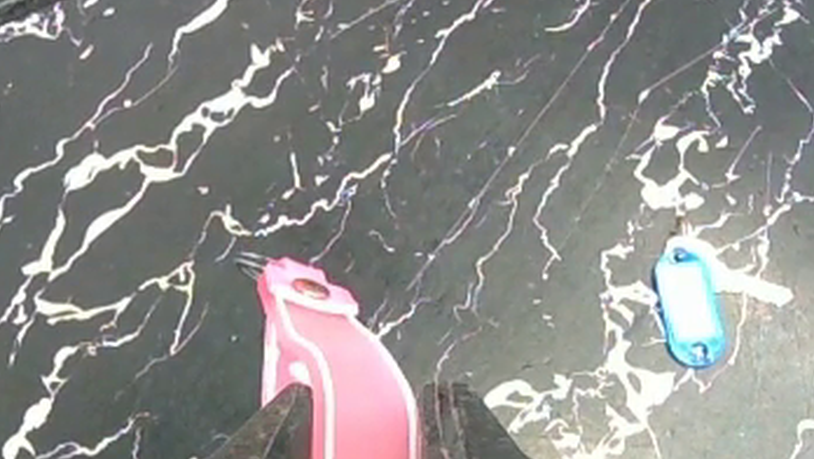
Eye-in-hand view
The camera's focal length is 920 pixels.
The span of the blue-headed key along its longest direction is 6cm.
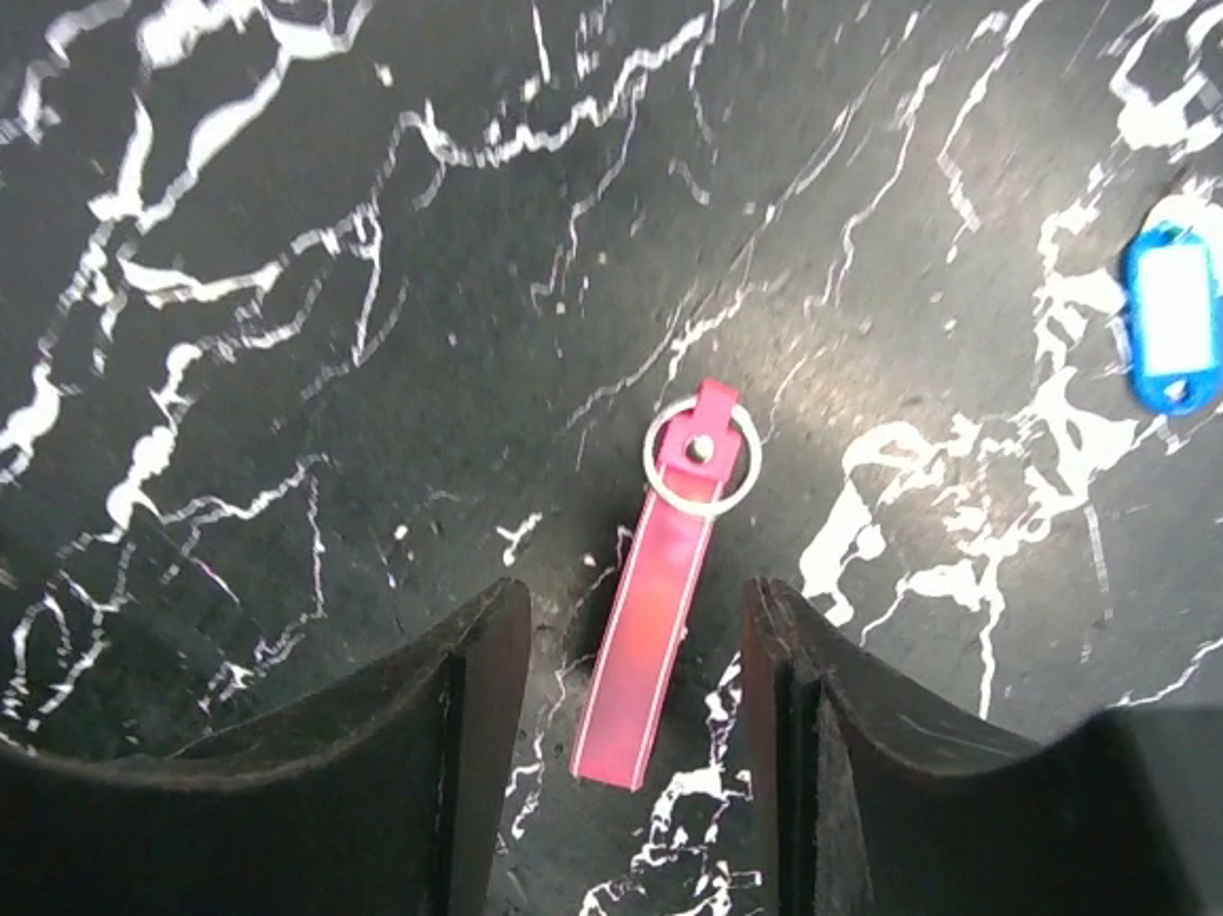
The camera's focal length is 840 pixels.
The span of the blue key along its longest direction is 5cm.
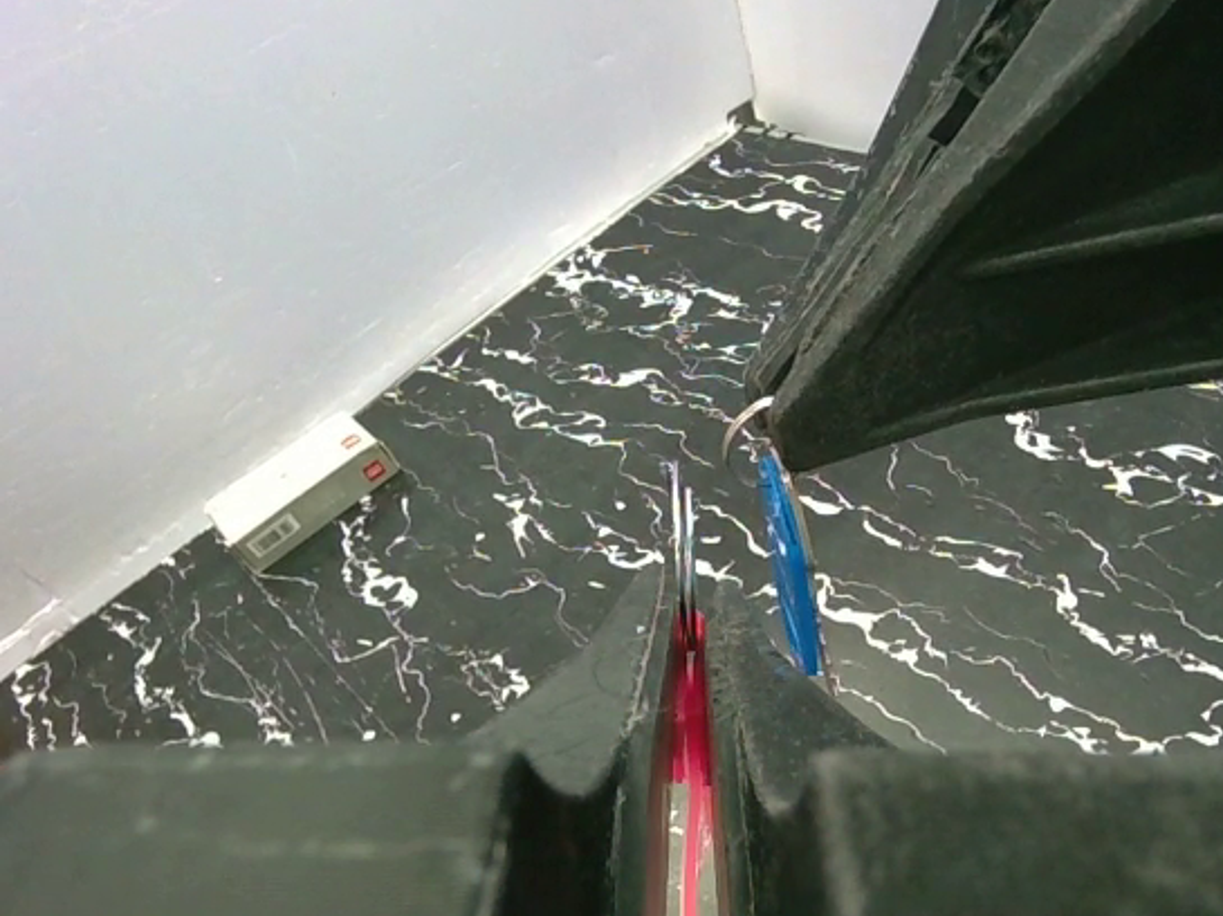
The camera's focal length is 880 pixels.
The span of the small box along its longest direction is 11cm.
